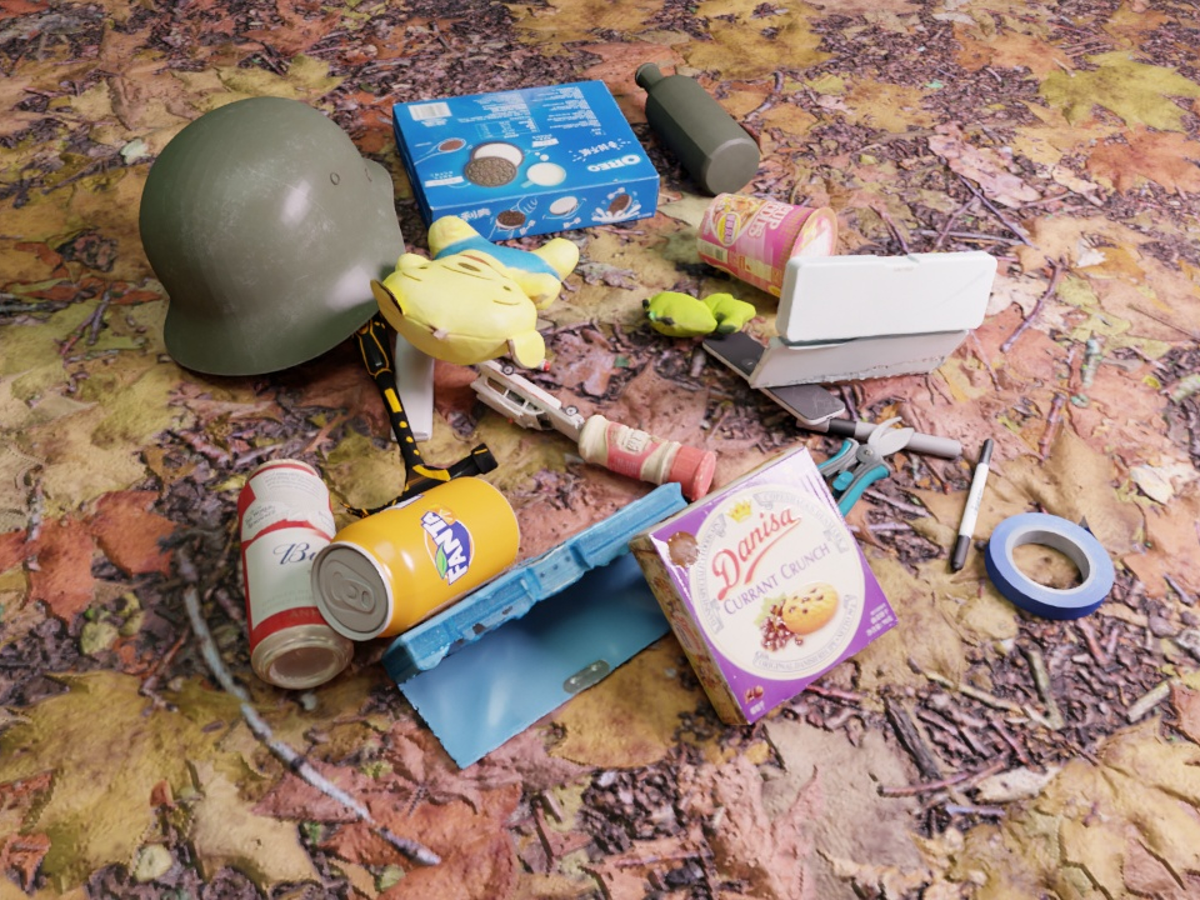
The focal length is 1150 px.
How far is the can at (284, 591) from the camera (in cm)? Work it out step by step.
Opposite edges: (276, 459), (305, 689)
Physical span ≈ 16.5 cm
Span in the image = √((305 − 276)² + (689 − 459)²) = 232 px
Depth = focal length × physical span / span in the image = 1150 × 16.5 / 232 = 81.8 cm
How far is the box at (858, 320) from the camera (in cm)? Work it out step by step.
Opposite edges: (749, 384), (995, 258)
Physical span ≈ 23.0 cm
Span in the image = √((995 − 749)² + (384 − 258)²) = 276 px
Depth = focal length × physical span / span in the image = 1150 × 23.0 / 276 = 95.8 cm
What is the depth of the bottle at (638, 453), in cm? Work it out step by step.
Opposite edges: (578, 437), (713, 480)
Physical span ≈ 11.4 cm
Span in the image = √((713 − 578)² + (480 − 437)²) = 142 px
Depth = focal length × physical span / span in the image = 1150 × 11.4 / 142 = 92.3 cm
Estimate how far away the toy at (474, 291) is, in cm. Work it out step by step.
Opposite edges: (370, 286), (561, 286)
Physical span ≈ 16.4 cm
Span in the image = 561 − 370 = 191 px
Depth = focal length × physical span / span in the image = 1150 × 16.4 / 191 = 98.7 cm
